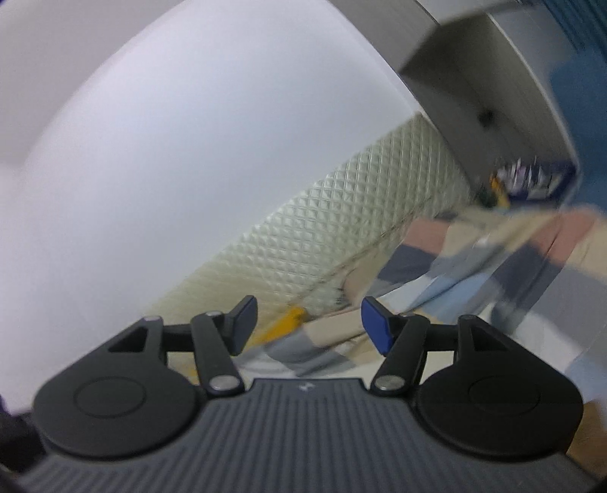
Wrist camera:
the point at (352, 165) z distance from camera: 114 cm.
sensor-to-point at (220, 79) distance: 119 cm.
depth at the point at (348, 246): 118 cm.
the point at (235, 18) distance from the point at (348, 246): 136 cm.
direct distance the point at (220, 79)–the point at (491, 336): 149 cm.
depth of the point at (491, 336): 7 cm.
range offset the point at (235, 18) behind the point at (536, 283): 67 cm.
